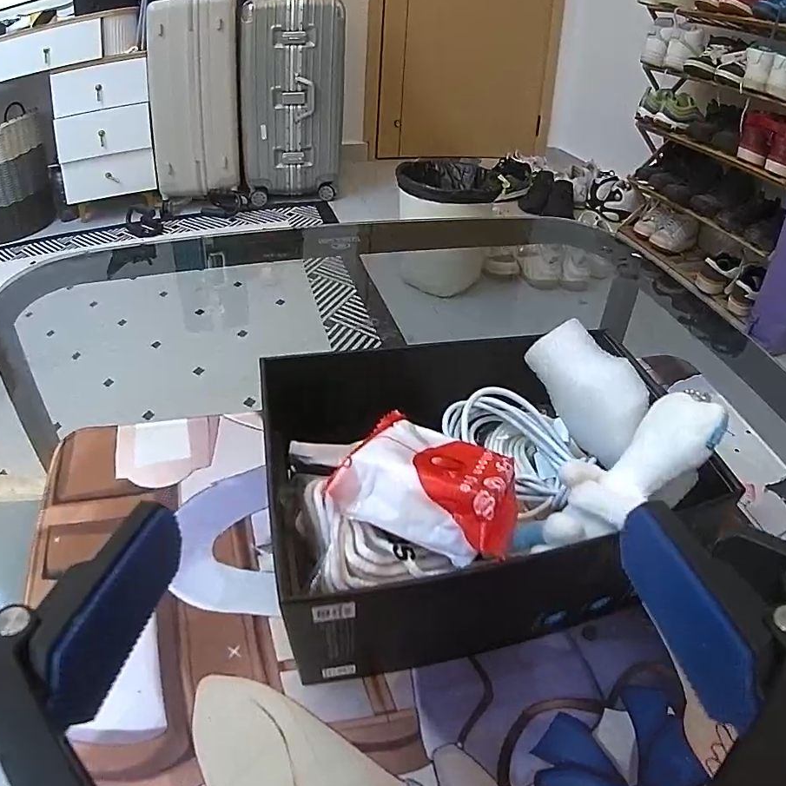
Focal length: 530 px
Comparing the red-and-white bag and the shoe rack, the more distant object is the shoe rack.
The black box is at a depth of 15.3 cm.
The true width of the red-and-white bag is 5.8 cm.
